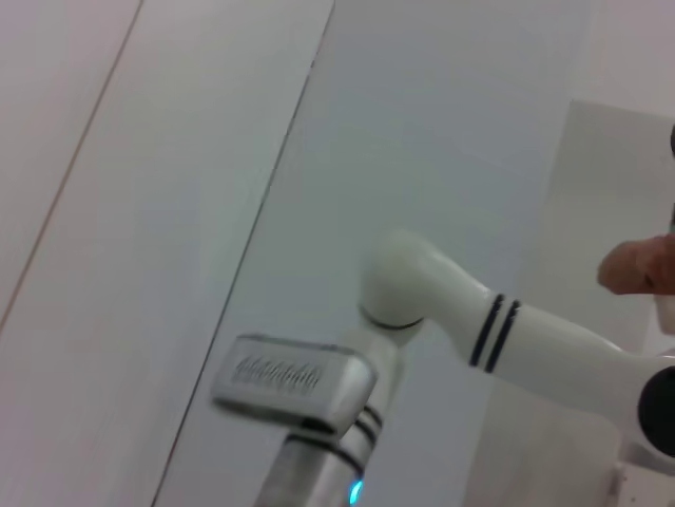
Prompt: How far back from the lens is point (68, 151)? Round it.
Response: 58 centimeters

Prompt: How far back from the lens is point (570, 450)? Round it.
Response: 168 centimeters

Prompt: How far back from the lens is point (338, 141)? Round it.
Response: 101 centimeters

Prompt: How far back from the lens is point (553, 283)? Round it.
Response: 182 centimeters

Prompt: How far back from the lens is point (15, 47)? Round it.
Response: 51 centimeters

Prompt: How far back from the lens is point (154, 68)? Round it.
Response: 68 centimeters

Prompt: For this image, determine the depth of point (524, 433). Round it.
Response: 171 centimeters

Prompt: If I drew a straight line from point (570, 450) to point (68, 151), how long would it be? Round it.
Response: 151 centimeters

